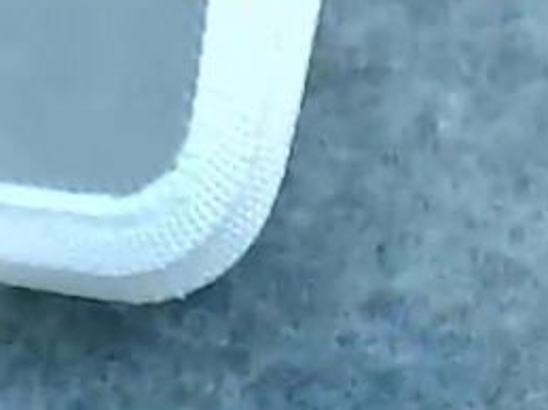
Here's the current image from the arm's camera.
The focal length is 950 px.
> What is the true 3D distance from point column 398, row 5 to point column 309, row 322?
The estimated distance from point column 309, row 322 to point column 398, row 5 is 5.1 centimeters.
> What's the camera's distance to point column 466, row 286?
From where the picture was taken, point column 466, row 286 is about 13.8 centimeters away.
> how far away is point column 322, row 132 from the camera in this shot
In this image, the depth of point column 322, row 132 is roughly 14.9 centimeters.
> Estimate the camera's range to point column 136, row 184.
The camera sees point column 136, row 184 at a depth of 15.5 centimeters.
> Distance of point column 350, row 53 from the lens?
The depth of point column 350, row 53 is 15.0 centimeters.
